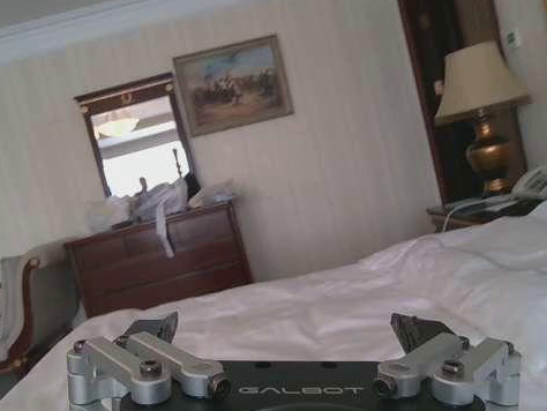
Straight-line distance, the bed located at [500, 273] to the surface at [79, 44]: 342.4 cm.
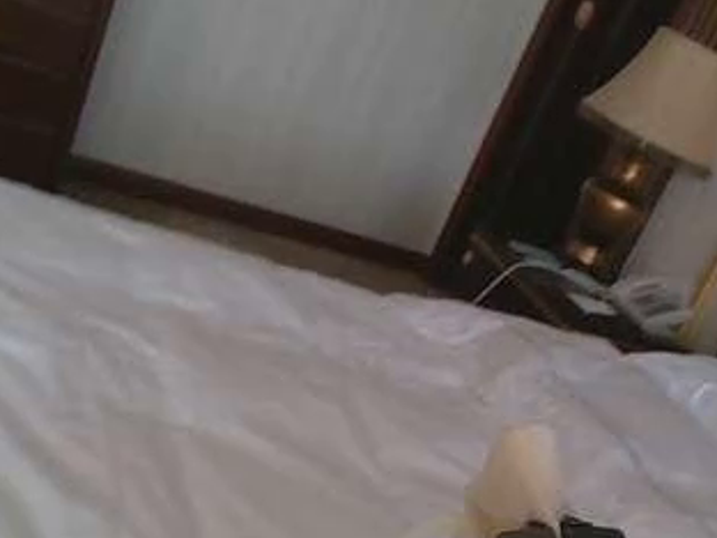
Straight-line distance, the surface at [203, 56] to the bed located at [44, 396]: 260.5 cm.
